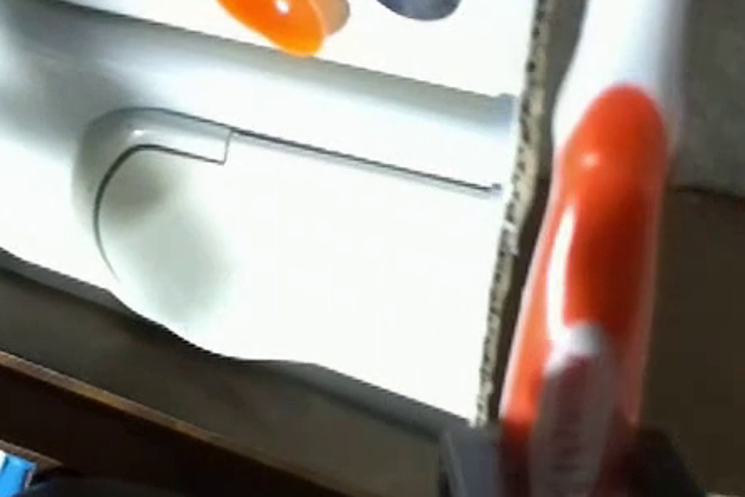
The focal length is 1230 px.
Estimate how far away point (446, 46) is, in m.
0.487
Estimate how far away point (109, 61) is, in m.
0.514
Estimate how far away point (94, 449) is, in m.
0.622
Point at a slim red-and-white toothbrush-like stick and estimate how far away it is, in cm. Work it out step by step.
Pixel: (608, 203)
Opposite edges: (559, 135), (674, 152)
Apparent size = sqrt((674 - 559)^2 + (152 - 135)^2) = 116 px
Actual size: about 1.3 cm
Distance from the camera = focal length * actual size / apparent size = 1230 * 1.3 / 116 = 13.8 cm
